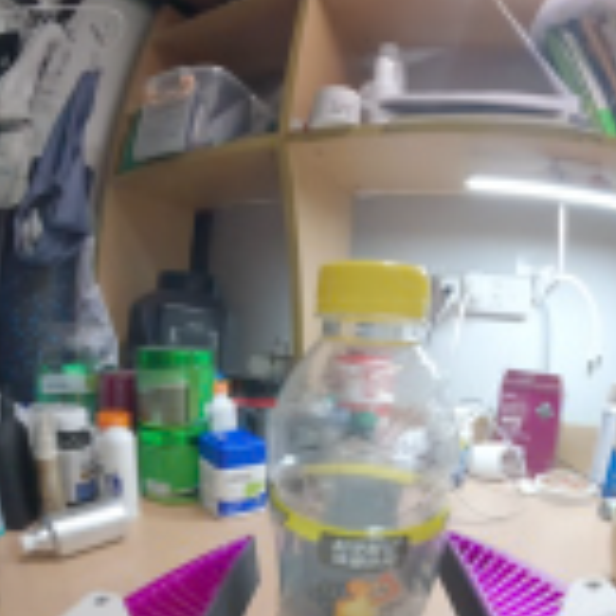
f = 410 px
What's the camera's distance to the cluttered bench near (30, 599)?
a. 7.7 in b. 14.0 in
a.
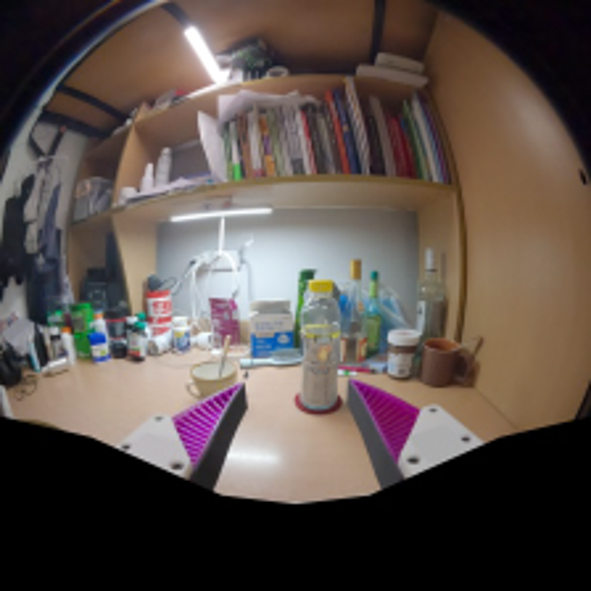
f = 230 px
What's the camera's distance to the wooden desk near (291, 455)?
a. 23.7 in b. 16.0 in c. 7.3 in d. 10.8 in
d.
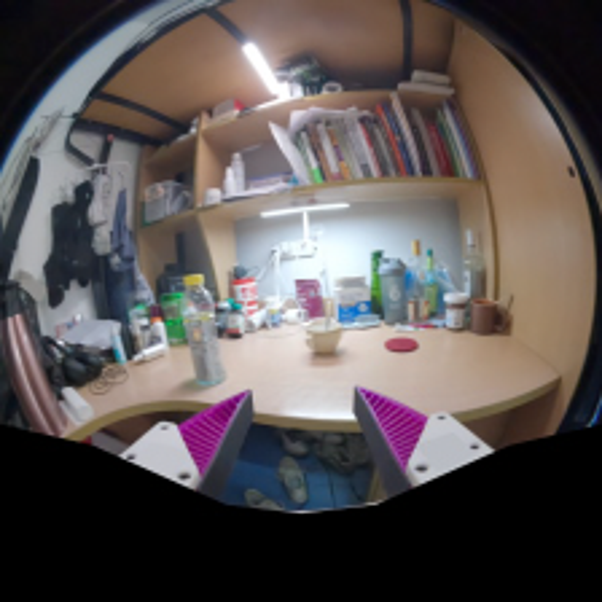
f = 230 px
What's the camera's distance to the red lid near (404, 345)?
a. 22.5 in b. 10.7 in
a.
